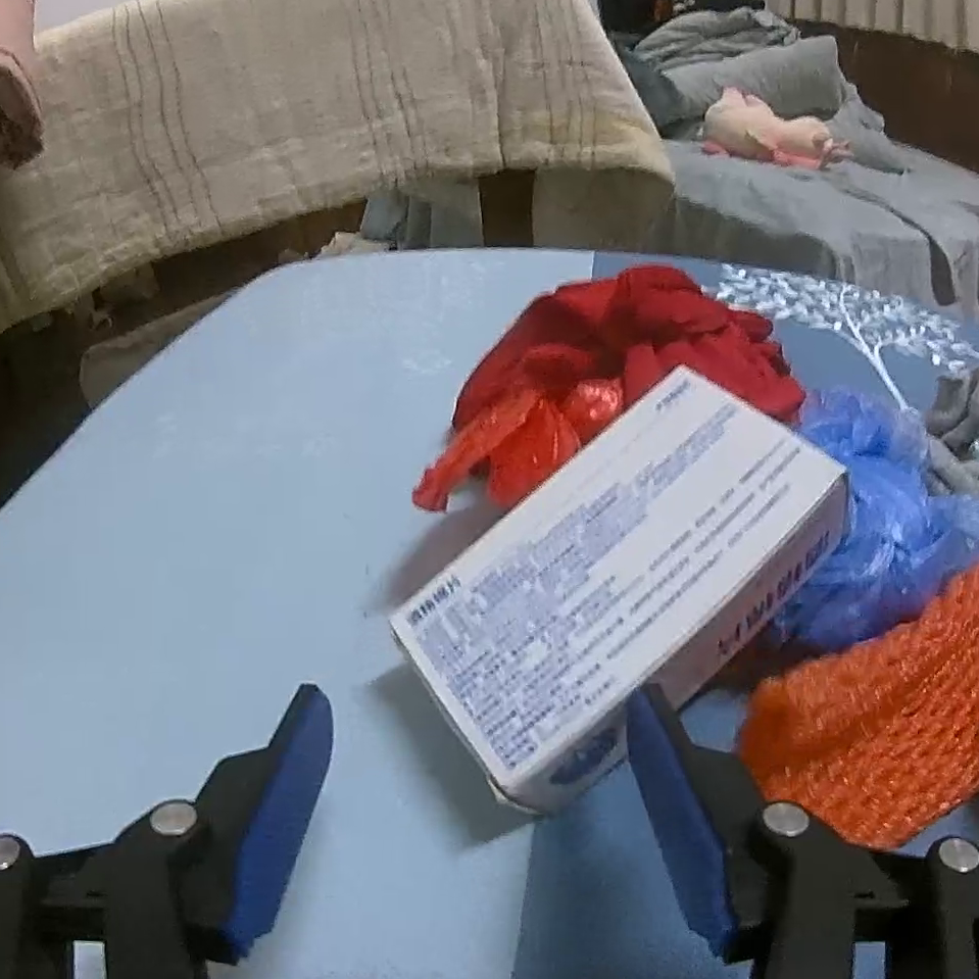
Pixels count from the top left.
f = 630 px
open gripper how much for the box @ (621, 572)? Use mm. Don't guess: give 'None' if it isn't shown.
60

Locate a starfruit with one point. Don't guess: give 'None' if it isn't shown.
None

